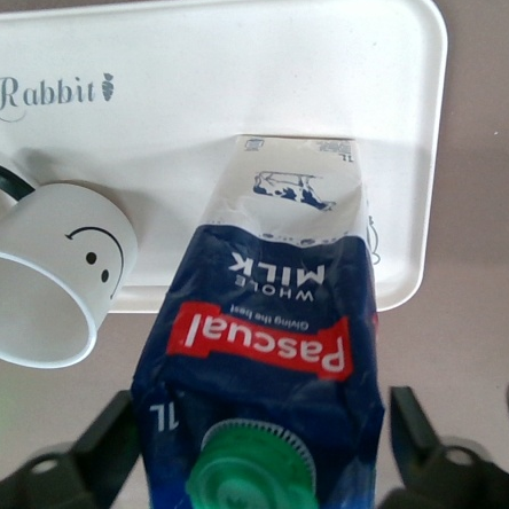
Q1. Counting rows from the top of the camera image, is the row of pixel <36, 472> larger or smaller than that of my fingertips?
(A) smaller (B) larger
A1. (B)

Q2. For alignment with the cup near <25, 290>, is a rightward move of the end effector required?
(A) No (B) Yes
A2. (A)

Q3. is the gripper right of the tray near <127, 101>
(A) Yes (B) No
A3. (A)

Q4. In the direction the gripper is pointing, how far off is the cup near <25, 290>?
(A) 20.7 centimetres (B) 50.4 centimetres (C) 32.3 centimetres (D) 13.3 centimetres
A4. (D)

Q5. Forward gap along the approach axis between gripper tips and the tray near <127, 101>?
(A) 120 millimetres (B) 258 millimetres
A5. (A)

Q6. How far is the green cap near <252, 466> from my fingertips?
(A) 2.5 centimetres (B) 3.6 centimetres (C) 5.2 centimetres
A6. (C)

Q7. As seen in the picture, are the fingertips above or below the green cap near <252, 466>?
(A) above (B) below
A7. (A)

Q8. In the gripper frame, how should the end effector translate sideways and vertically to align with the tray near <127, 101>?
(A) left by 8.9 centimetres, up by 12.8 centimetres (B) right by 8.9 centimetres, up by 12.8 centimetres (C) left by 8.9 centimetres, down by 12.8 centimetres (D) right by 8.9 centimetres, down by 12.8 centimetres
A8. (A)

